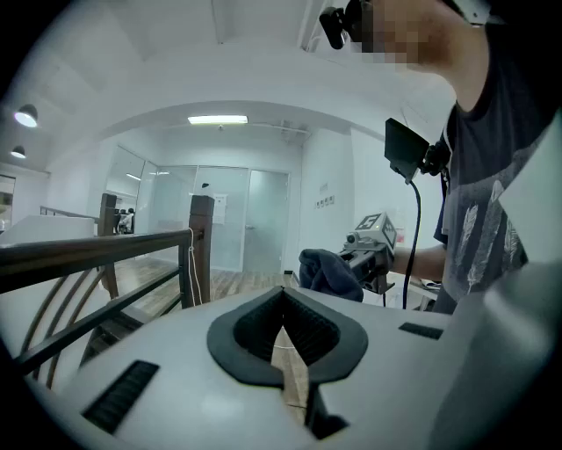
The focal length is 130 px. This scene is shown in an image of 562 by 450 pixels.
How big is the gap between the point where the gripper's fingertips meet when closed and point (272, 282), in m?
2.510

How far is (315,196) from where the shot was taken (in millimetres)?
1963

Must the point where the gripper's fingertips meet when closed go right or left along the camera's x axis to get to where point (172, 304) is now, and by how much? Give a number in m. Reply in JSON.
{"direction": "left", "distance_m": 0.639}

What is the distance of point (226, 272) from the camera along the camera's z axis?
2606mm

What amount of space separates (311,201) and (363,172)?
1.138m

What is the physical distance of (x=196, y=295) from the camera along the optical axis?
0.797 m

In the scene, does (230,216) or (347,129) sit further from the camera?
(230,216)

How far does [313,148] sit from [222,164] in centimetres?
196.8

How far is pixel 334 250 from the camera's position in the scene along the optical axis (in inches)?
51.92

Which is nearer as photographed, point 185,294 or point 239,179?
point 185,294

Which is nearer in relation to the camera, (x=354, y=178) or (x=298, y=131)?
(x=354, y=178)

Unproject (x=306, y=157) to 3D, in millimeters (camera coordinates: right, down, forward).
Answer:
(503, -1376, 2575)

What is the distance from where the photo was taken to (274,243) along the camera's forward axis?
282.0 cm

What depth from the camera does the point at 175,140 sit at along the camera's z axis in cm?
250.6

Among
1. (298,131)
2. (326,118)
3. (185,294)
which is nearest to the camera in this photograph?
(185,294)

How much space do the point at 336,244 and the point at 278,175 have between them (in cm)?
211.8

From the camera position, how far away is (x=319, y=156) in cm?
186.9

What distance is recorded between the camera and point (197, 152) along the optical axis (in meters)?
2.608

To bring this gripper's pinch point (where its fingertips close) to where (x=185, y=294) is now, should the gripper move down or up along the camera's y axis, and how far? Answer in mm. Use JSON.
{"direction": "down", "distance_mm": 412}

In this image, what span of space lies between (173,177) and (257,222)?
238.3cm

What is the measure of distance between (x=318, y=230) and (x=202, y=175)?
2751 mm

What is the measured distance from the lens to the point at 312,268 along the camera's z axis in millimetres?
177

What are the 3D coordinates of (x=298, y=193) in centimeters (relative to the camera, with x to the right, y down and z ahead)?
(35.3, -65.0, 282.7)

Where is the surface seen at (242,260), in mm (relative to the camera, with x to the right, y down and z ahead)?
(-844, 800, 2740)

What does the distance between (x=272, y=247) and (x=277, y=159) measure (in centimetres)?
197.3

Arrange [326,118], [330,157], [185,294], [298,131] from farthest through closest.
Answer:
[298,131], [330,157], [326,118], [185,294]

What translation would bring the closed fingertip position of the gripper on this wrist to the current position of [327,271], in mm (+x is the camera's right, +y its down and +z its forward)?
(46, 4, 39)
